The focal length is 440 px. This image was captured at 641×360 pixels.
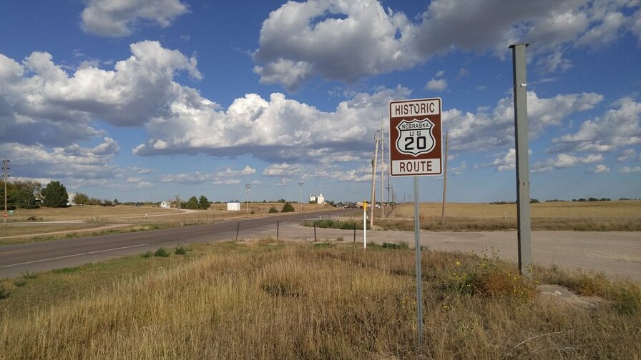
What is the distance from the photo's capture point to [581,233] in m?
37.0

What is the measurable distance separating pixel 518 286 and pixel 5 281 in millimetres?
13693

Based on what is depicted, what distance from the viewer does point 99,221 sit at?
68562 mm

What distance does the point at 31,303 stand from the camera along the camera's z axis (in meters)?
9.43

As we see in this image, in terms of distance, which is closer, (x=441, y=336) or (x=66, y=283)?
(x=441, y=336)

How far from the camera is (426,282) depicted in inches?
372

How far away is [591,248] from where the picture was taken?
2392cm

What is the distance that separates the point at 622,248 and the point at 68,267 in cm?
2695

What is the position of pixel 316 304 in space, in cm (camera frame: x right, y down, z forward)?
(-6, 204, 721)

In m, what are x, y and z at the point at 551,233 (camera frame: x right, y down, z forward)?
(19.45, 4.48, 37.03)

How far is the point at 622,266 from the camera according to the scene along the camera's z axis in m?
16.3

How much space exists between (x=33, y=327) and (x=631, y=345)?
23.3 ft

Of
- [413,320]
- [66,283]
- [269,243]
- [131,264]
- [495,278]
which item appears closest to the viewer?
[413,320]

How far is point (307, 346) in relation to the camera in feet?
16.7

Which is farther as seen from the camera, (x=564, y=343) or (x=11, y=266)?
(x=11, y=266)

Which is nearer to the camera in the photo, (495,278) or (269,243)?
(495,278)

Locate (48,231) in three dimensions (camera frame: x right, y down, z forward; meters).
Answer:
(-26.38, 5.03, 42.69)

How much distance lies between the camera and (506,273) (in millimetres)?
7934

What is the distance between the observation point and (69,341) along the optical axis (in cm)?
563

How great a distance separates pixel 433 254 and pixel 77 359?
12194 mm

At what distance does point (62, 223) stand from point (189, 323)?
210 ft

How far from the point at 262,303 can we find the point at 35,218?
8228 centimetres

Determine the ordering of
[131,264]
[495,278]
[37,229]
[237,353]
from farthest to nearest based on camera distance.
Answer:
1. [37,229]
2. [131,264]
3. [495,278]
4. [237,353]
